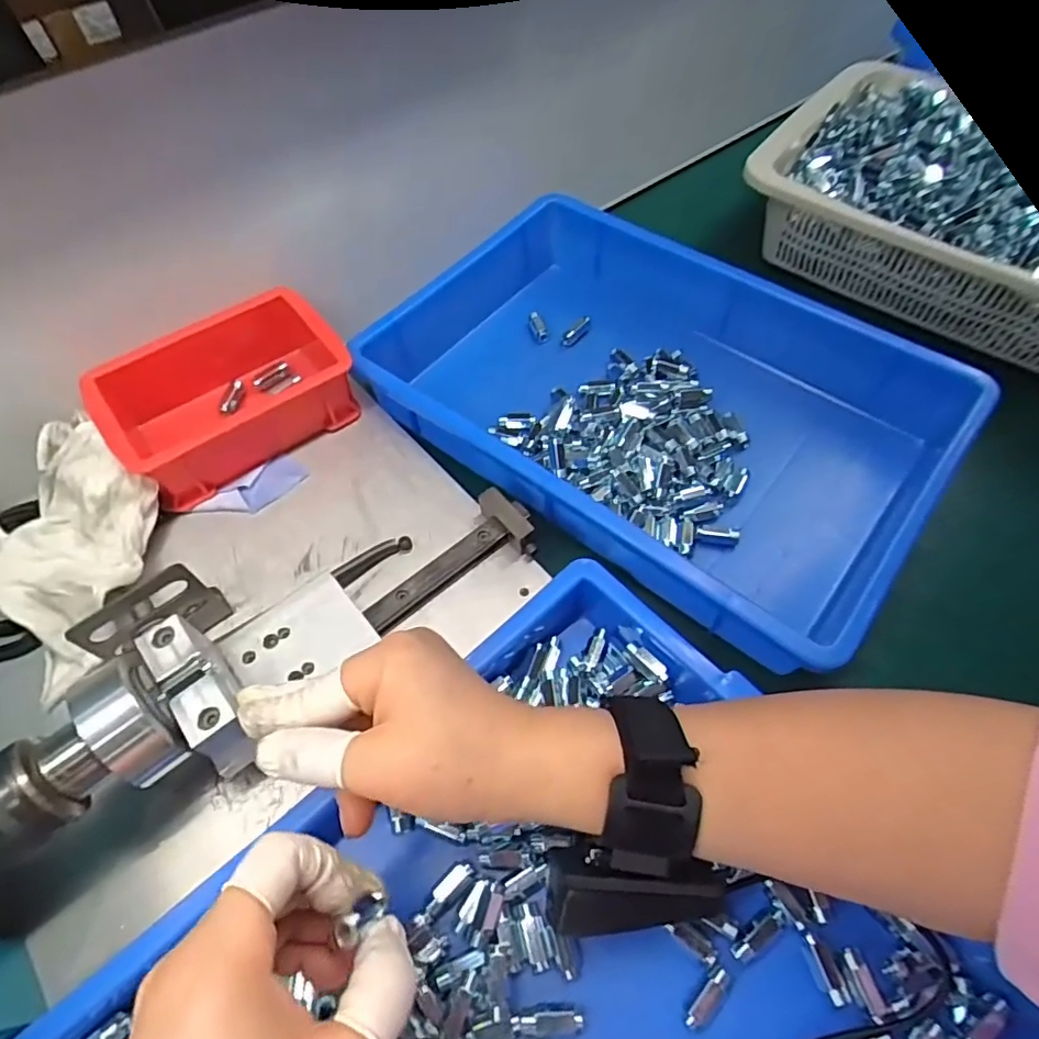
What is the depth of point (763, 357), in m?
0.40
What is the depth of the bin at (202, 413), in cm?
41.7
